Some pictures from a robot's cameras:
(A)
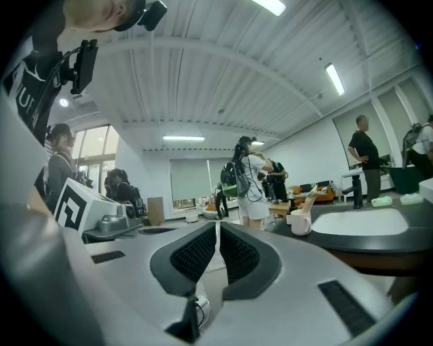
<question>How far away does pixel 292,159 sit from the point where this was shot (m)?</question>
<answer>3.67 m</answer>
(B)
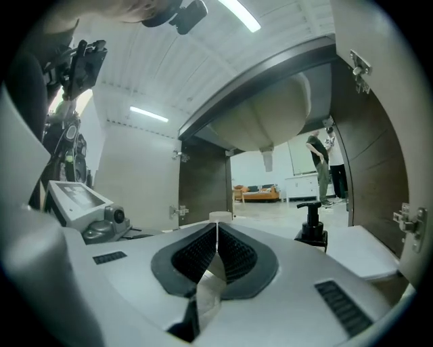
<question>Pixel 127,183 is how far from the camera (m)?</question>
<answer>0.32 m</answer>
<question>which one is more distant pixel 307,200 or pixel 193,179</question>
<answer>pixel 307,200</answer>
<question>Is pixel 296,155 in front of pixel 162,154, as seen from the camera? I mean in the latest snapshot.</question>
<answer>nope</answer>
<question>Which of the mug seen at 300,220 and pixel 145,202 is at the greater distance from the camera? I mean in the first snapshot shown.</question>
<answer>pixel 145,202</answer>
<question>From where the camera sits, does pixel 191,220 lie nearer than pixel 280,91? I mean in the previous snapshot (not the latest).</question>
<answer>nope</answer>
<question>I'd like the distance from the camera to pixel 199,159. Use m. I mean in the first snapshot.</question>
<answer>4.72 m</answer>
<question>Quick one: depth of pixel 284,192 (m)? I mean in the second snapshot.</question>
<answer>3.31 m</answer>
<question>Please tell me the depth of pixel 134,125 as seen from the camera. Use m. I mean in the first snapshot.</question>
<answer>2.13 m</answer>
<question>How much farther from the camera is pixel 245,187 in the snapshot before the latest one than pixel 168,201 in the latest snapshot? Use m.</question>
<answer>0.66 m</answer>
